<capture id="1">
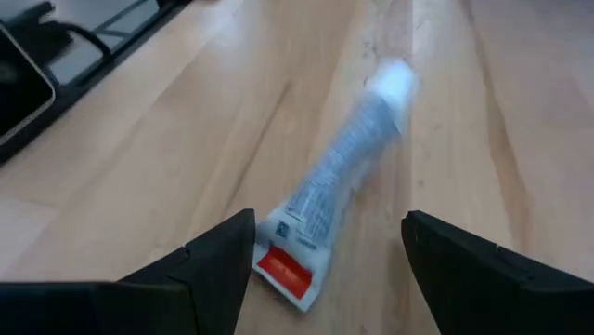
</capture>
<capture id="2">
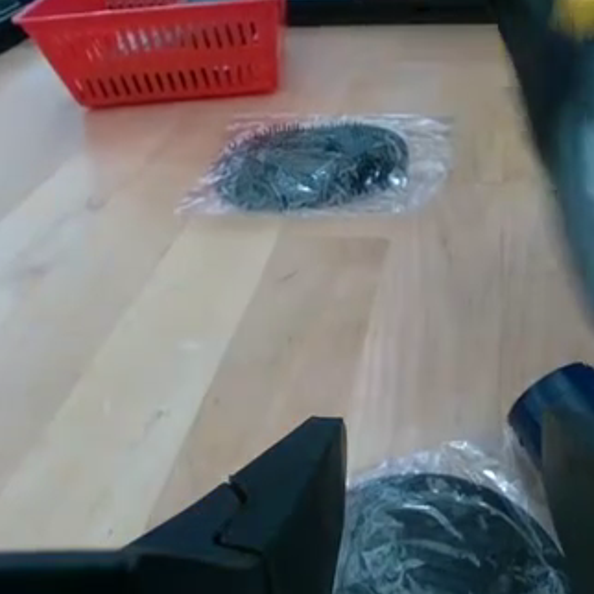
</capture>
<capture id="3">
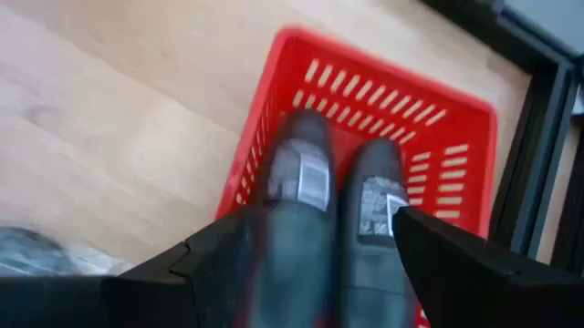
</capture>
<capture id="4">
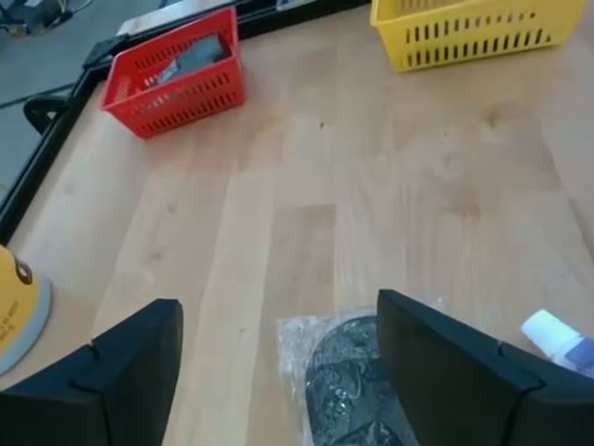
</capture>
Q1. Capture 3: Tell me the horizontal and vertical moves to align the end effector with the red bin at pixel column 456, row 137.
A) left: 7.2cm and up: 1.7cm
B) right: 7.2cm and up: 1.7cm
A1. B) right: 7.2cm and up: 1.7cm

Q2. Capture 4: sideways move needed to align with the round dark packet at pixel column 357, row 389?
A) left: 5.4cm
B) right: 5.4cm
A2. B) right: 5.4cm

